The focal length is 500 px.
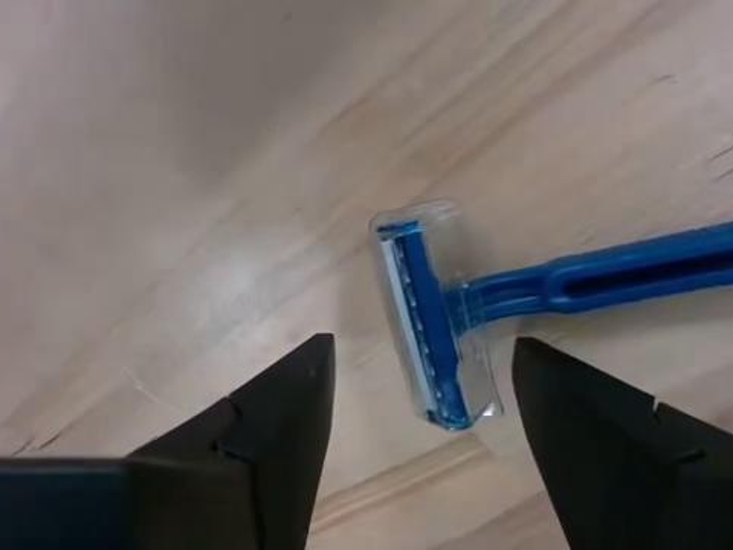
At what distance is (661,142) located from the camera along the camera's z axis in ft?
0.267

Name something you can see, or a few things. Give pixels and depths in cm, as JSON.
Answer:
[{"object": "blue razor", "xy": [561, 298], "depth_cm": 9.3}]

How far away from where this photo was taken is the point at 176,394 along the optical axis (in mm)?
135

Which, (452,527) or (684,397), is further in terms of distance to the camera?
(452,527)

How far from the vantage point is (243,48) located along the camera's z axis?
0.292ft

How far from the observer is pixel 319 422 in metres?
0.091

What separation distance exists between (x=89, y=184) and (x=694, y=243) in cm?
12.2

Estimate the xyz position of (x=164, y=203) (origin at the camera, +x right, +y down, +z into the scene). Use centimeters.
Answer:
(-4.4, -1.5, 10.8)

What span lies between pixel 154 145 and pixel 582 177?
3.28 inches

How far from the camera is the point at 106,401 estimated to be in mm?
143

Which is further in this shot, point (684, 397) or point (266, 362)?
point (266, 362)

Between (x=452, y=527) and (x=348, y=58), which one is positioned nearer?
(x=348, y=58)

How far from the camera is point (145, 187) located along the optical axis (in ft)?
0.349

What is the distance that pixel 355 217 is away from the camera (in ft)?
0.327

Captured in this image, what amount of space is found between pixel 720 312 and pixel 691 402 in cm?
2.3

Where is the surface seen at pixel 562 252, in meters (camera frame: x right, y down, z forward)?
(0.038, -0.004, 0.094)

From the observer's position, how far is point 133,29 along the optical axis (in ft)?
0.300

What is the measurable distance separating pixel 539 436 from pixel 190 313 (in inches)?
3.28
